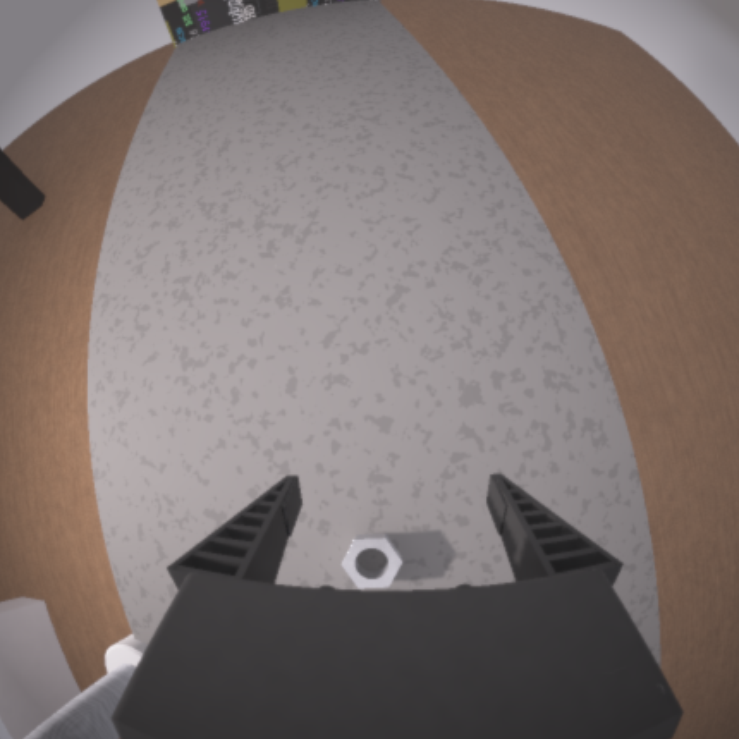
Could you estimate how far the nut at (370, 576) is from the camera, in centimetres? It's 23.3 centimetres away.
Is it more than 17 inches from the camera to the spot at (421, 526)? no
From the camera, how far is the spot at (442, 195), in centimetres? About 33.8 centimetres from the camera.
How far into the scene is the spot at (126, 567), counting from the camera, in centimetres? It's 24.8 centimetres away.
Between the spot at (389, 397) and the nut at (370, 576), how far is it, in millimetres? About 141 millimetres, straight-line.
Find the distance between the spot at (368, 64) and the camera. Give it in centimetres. The spot at (368, 64) sits about 42.9 centimetres away.
